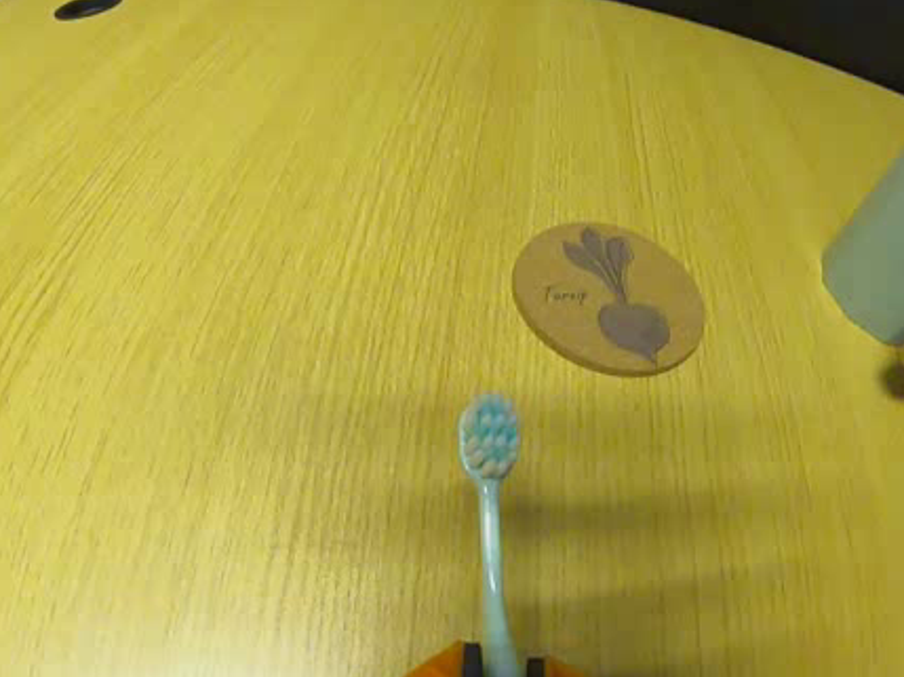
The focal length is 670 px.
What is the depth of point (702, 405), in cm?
25.4
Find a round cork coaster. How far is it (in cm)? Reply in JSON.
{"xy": [605, 289], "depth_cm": 27.5}
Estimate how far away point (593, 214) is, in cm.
30.8
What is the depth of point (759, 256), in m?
0.32
